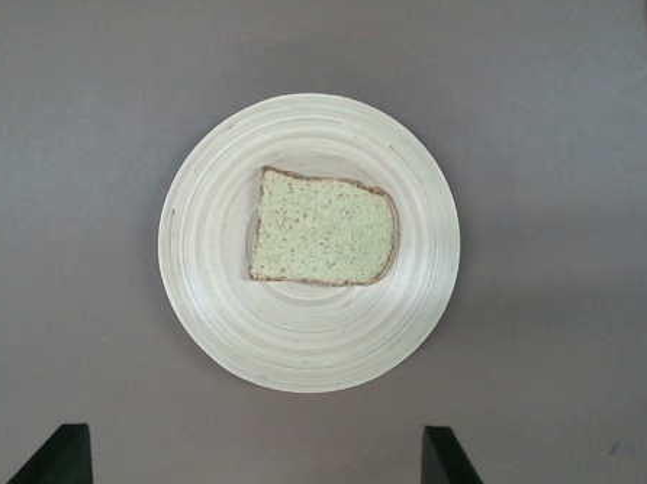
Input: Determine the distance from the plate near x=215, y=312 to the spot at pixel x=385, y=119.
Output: About 26 centimeters.
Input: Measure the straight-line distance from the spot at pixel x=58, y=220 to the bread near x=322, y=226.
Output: About 28 centimeters.
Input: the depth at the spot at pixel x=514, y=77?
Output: About 60 centimeters.
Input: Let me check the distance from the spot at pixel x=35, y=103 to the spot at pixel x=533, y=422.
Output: About 64 centimeters.
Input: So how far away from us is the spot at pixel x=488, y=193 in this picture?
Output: About 61 centimeters.
